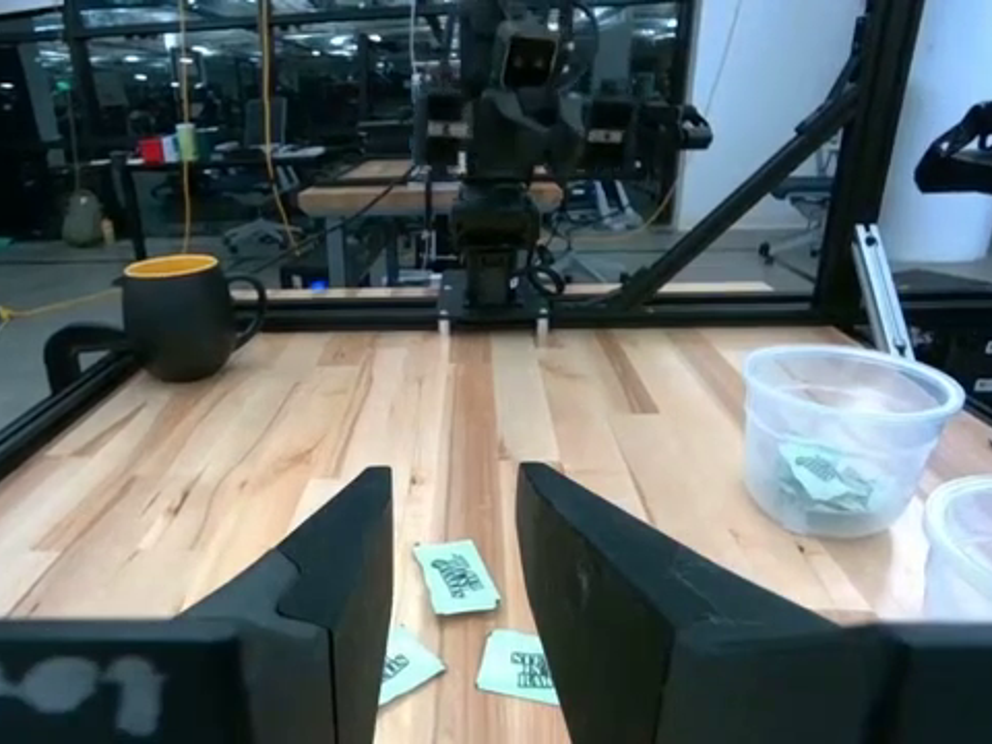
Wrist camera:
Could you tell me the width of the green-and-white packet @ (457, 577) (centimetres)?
3.4 cm
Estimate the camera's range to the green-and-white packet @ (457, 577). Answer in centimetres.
36.1 cm
